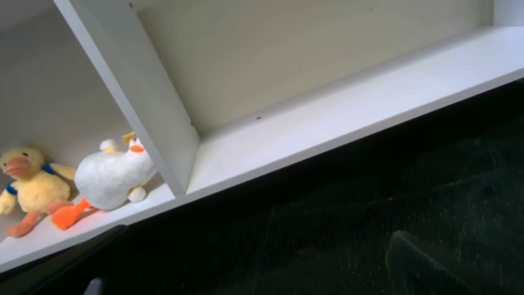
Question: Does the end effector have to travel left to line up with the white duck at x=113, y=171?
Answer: Yes

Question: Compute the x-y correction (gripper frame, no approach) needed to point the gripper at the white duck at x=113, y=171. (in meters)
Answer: left 0.191, down 0.111

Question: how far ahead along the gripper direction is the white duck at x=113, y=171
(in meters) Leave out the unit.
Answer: 0.209

